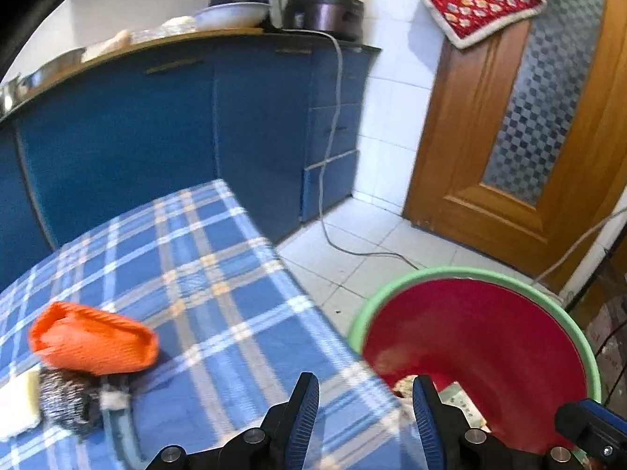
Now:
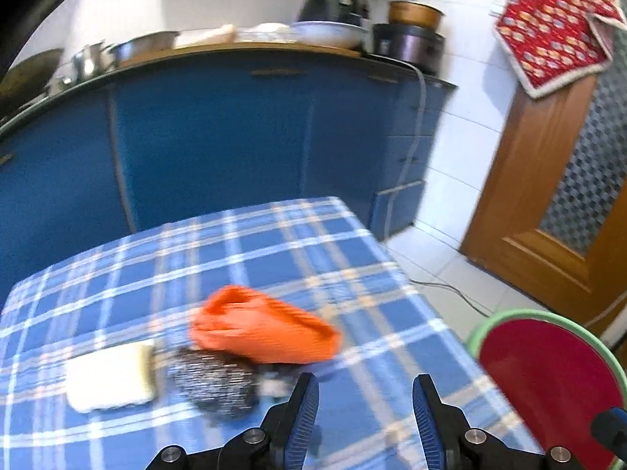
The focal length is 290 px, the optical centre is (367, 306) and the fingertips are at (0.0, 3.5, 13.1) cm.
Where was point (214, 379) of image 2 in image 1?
[57, 398]
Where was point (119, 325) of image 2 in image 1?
[23, 355]
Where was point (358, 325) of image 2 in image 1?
[206, 317]
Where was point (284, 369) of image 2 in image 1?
[122, 379]
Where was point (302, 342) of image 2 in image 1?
[110, 350]
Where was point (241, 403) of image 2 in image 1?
[79, 419]
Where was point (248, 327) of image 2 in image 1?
[58, 343]
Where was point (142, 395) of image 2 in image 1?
[32, 419]
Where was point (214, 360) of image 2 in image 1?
[58, 378]
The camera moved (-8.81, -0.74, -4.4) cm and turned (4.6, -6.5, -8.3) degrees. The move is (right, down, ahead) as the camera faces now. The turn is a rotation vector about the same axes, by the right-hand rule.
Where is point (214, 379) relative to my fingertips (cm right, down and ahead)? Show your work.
Match in image 1: (57, 398)
Lens distortion: too large to triangulate
Estimated depth ~ 14.6 cm
Right of the camera ~ -8.8 cm
Down from the camera ~ 4.2 cm
Offset = (right, down, depth) - fingertips = (-8.8, 4.2, 14.6) - (0.0, 3.5, 13.1) = (-8.8, 0.7, 1.5) cm
If I closed now, would that point be between the fingertips? no
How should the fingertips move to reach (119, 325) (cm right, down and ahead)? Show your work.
Match in image 1: (23, 355)
Lens distortion: too large to triangulate
Estimated depth ~ 19.1 cm
Right of the camera ~ -22.7 cm
Down from the camera ~ 1.8 cm
Offset = (right, down, depth) - fingertips = (-22.7, 1.8, 19.1) - (0.0, 3.5, 13.1) = (-22.7, -1.7, 6.0) cm
If I closed now, would that point be between the fingertips? no
